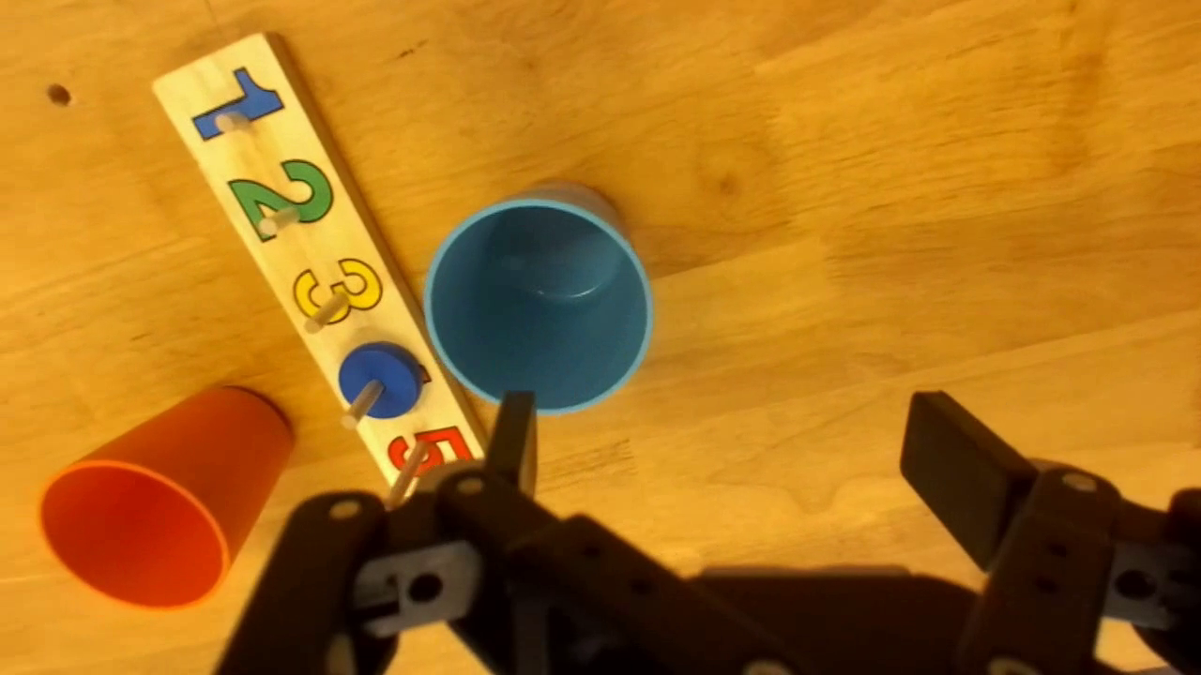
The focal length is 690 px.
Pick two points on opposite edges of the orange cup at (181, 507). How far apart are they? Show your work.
Physical size ≈ 7.5 cm
Opposite edges: (135, 427), (221, 578)
Size in pixels = √((221 − 135)² + (578 − 427)²) = 174 px
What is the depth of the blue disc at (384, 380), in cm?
32.8
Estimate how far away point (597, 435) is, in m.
0.35
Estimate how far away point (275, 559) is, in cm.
9.5
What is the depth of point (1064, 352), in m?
0.31
